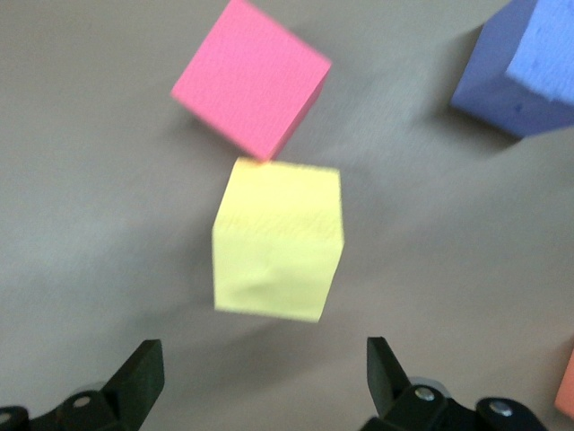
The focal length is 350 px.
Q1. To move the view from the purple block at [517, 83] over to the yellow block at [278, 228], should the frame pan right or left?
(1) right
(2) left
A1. 2

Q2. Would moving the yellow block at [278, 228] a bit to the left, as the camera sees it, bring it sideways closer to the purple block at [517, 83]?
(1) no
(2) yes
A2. 1

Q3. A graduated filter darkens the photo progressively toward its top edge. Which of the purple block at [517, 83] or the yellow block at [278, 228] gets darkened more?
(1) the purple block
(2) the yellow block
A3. 1

